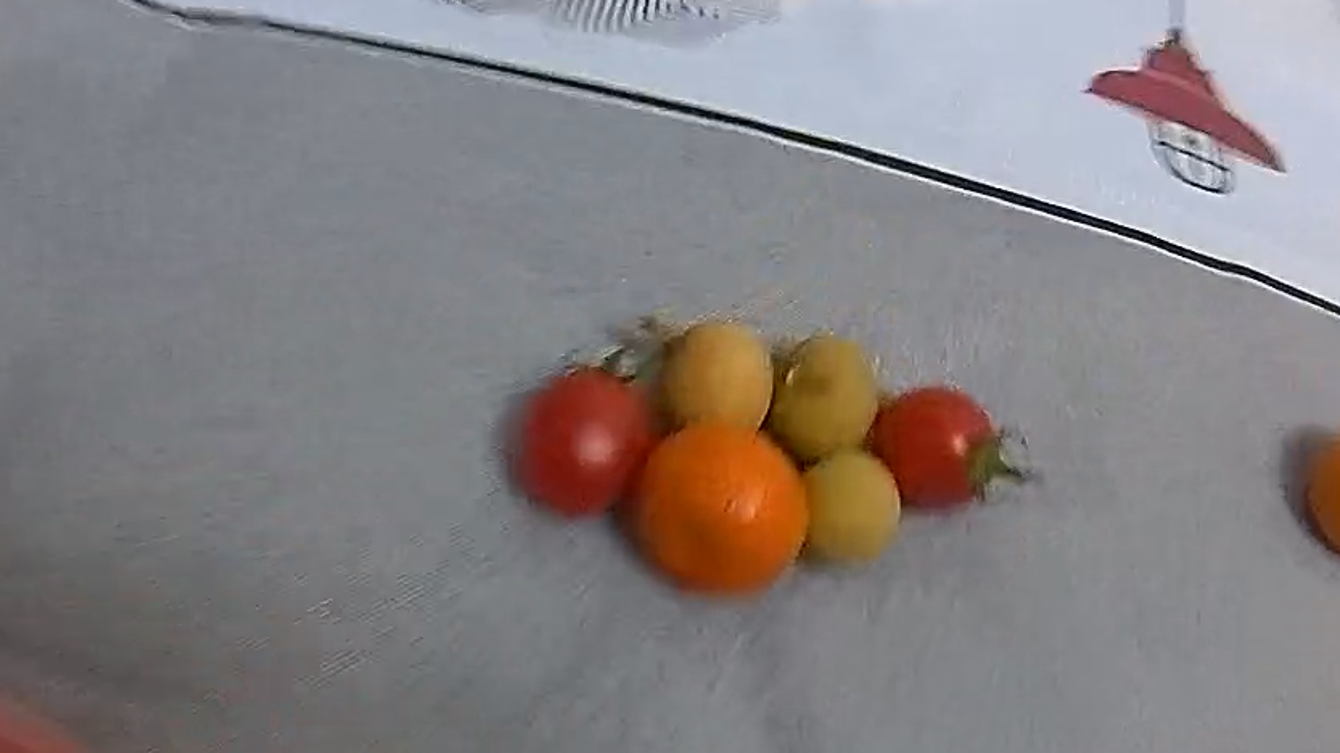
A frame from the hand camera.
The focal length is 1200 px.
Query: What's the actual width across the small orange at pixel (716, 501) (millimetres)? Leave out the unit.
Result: 39
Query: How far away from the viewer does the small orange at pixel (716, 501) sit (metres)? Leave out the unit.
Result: 0.258
